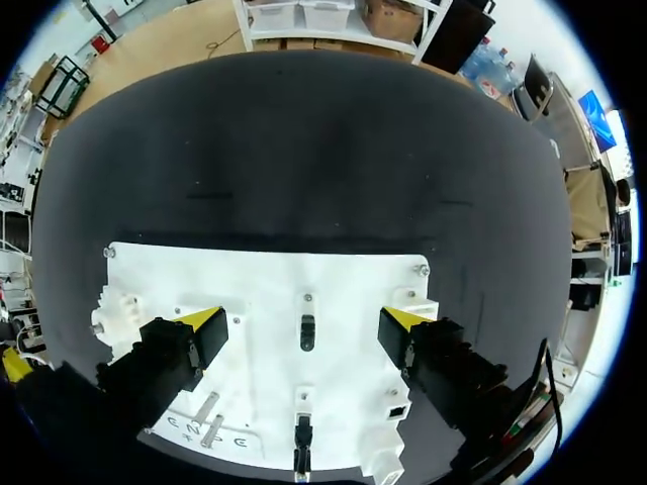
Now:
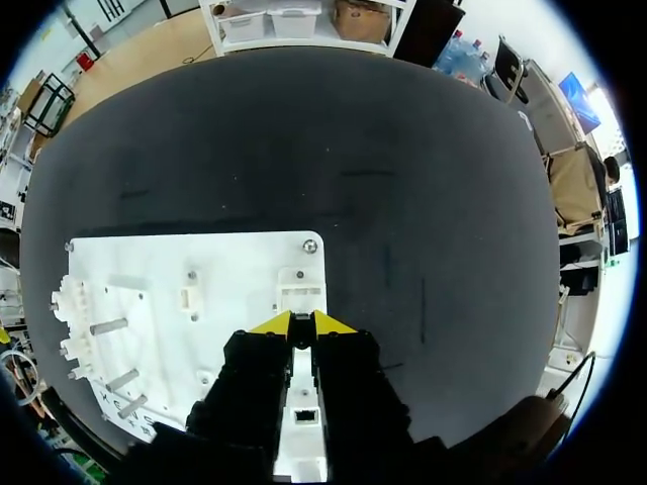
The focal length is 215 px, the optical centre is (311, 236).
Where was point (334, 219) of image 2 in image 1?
[431, 244]
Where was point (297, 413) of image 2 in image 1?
[391, 411]
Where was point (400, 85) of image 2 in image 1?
[470, 116]
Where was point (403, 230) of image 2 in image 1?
[475, 255]
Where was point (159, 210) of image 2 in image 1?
[254, 223]
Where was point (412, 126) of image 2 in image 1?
[482, 161]
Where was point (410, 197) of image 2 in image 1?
[481, 227]
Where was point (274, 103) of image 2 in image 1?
[375, 120]
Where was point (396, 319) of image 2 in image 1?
[463, 326]
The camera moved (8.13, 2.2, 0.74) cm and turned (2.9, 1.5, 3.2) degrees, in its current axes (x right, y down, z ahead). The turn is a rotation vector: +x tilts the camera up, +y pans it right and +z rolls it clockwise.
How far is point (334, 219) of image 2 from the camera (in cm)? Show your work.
Same point in image 1: (431, 244)
Lens distortion: too large to triangulate
Depth: about 15.3 cm
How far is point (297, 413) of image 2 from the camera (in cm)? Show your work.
Same point in image 1: (391, 411)
Lens distortion: too large to triangulate
Depth: about 11.2 cm
